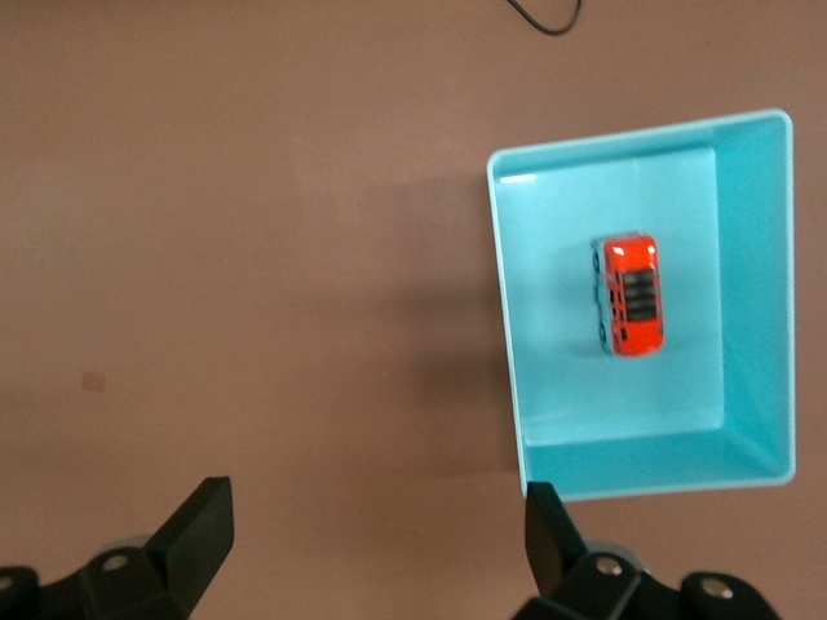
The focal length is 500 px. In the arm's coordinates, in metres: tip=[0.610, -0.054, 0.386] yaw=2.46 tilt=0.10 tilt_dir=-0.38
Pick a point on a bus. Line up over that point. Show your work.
Bus: pixel (629, 293)
Spot straight below the gripper: (437, 315)
Gap right in the picture ≈ 0.184 m
Gap up in the picture ≈ 0.031 m
Picture right, in the arm's axes = (cos(yaw), sin(yaw)) = (cos(2.46), sin(2.46)) = (-0.777, 0.630)
Picture up, in the arm's axes = (-sin(yaw), cos(yaw)) = (-0.630, -0.777)
Move = gap right * picture right + gap up * picture up = 0.184 * (-0.777, 0.630) + 0.031 * (-0.630, -0.777) = (-0.162, 0.092) m
Goal = tip + move = (0.610, -0.054) + (-0.162, 0.092) = (0.448, 0.038) m
Distance to move = sqrt((-0.162)^2 + 0.092^2) = 0.186 m
Already lined up (within 0.02 m)? 0.186 >= 0.02, so no
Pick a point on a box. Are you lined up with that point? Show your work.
Box: pixel (764, 296)
Spot straight below the gripper: (437, 315)
Gap right in the picture ≈ 0.302 m
Gap up in the picture ≈ 0.029 m
Picture right, in the arm's axes = (cos(yaw), sin(yaw)) = (cos(2.46), sin(2.46)) = (-0.777, 0.630)
Picture up, in the arm's axes = (-sin(yaw), cos(yaw)) = (-0.630, -0.777)
Move = gap right * picture right + gap up * picture up = 0.302 * (-0.777, 0.630) + 0.029 * (-0.630, -0.777) = (-0.253, 0.168) m
Goal = tip + move = (0.610, -0.054) + (-0.253, 0.168) = (0.357, 0.114) m
Distance to move = sqrt((-0.253)^2 + 0.168^2) = 0.304 m
Lined up (within 0.02 m)? 0.304 >= 0.02, so no
